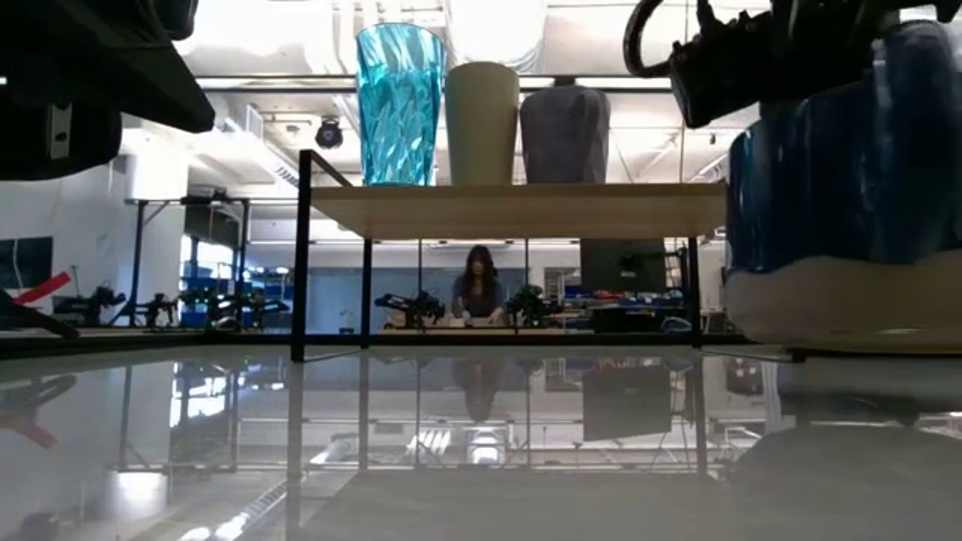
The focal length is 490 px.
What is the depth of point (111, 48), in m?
0.195
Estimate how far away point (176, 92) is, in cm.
20.7
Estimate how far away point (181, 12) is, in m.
0.277
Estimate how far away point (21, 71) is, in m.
0.202
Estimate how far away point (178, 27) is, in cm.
28.2
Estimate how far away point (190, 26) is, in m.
0.283
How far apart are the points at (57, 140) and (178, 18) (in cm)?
9.3
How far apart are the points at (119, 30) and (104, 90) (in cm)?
2.5
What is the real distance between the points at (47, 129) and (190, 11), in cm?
9.9
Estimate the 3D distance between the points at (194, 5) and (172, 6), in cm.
1.1
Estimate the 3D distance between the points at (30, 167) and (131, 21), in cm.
10.7
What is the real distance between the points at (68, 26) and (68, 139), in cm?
11.3
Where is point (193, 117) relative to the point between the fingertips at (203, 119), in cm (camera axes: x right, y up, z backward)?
-0.1, -0.1, 0.6
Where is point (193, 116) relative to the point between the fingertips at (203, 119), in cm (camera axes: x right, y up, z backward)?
-0.1, -0.1, 0.6
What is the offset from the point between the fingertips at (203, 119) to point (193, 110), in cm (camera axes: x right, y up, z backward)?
0.0, 0.2, 0.7
